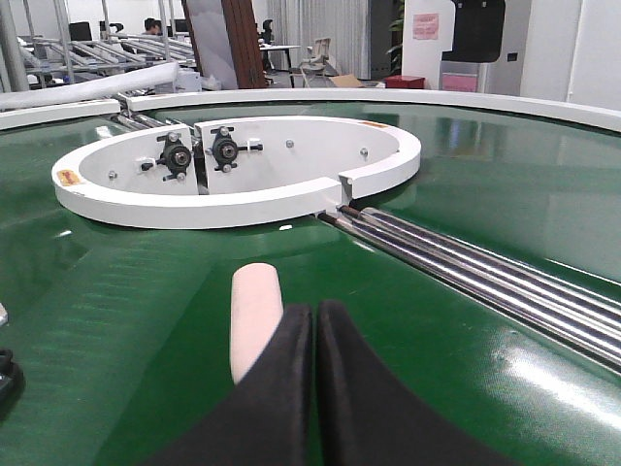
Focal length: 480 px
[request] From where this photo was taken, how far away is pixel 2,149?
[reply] 107.0cm
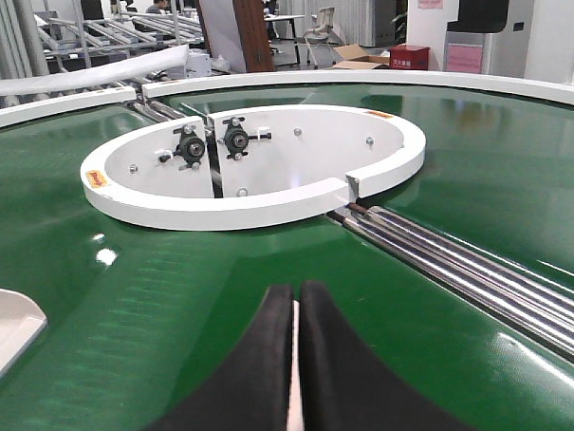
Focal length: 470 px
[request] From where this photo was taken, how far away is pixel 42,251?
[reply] 64.2cm
